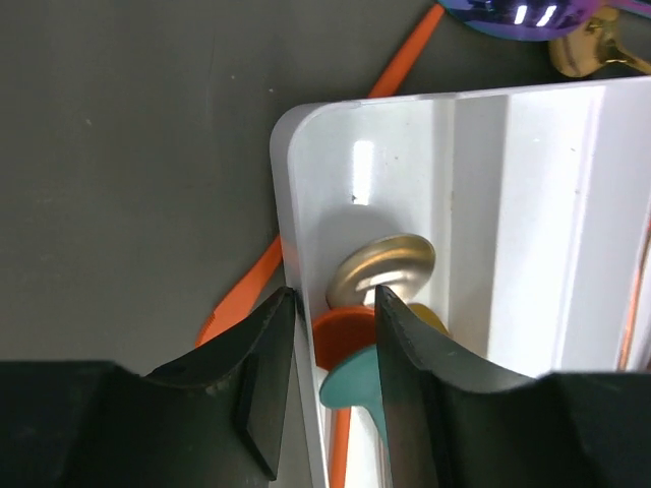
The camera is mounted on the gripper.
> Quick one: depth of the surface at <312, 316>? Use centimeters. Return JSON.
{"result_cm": 16.3}
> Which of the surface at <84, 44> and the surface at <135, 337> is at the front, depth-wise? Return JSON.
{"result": "surface at <84, 44>"}
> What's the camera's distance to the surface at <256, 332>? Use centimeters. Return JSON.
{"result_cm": 9.7}
